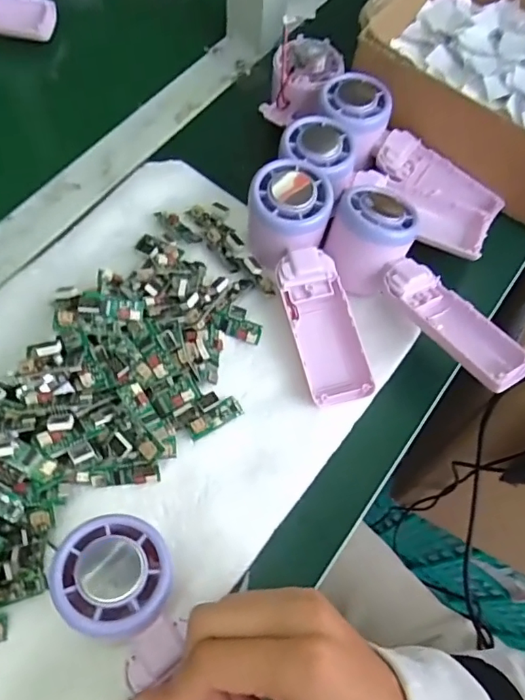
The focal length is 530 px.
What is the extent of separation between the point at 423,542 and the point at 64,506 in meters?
0.726

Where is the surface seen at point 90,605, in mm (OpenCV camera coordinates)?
(-78, 117, 230)

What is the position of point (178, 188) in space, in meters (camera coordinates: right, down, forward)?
(-0.065, -0.123, 0.424)

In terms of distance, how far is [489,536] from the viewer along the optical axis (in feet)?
1.980

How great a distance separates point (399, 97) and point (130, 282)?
0.850ft

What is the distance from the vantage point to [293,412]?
0.349 m

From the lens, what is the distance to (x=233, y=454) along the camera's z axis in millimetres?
331

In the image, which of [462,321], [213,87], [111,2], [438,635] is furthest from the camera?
[111,2]

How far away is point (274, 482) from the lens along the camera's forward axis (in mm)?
328

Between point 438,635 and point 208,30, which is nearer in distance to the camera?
point 438,635

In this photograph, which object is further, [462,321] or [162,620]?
[462,321]

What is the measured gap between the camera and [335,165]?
0.394 m

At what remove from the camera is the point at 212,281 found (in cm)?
38.2

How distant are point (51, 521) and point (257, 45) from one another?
44.1cm

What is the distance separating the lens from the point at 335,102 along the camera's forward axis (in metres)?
0.417

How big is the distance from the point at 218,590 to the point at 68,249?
0.259 metres

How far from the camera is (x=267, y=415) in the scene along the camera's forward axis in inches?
13.58

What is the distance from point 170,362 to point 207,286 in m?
0.080

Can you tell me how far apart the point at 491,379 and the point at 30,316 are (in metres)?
0.301

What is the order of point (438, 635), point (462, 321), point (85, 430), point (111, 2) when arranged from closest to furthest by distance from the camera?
1. point (85, 430)
2. point (462, 321)
3. point (438, 635)
4. point (111, 2)

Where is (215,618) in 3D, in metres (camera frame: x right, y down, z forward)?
(-0.021, 0.118, 0.221)

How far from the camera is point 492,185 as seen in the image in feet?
1.447

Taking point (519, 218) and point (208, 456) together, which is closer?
point (208, 456)
